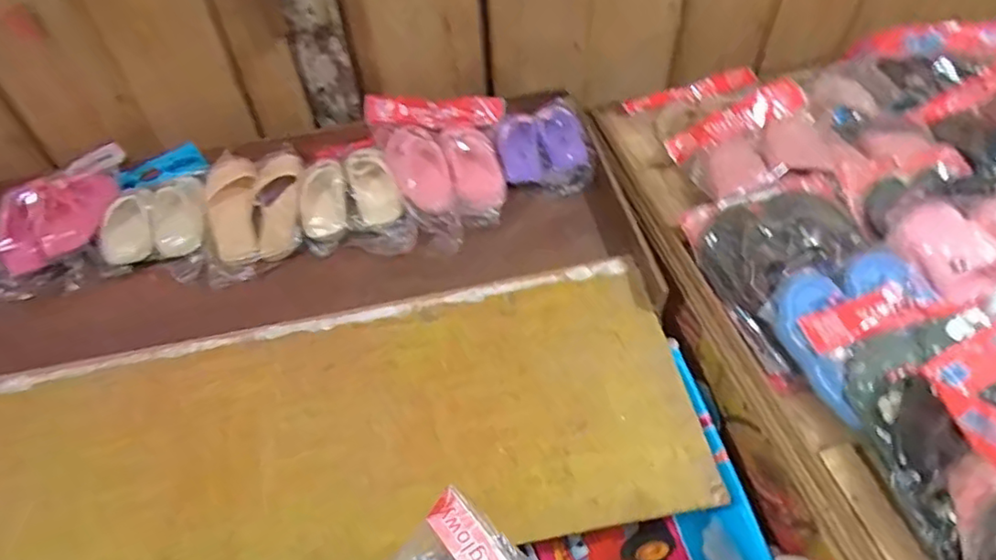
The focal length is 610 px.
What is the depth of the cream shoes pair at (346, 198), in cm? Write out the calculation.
Edges: (300, 222), (399, 189)
Actual size: about 18.3 cm
Size in the image = sqrt((399 - 300)^2 + (222 - 189)^2) = 104 px
Distance from the camera = focal length * actual size / size in the image = 610 * 18.3 / 104 = 107.3 cm
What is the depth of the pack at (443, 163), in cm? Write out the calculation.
Edges: (448, 99), (448, 251)
Actual size: about 27.0 cm
Size in the image = 251 - 99 = 152 px
Distance from the camera = focal length * actual size / size in the image = 610 * 27.0 / 152 = 108.4 cm
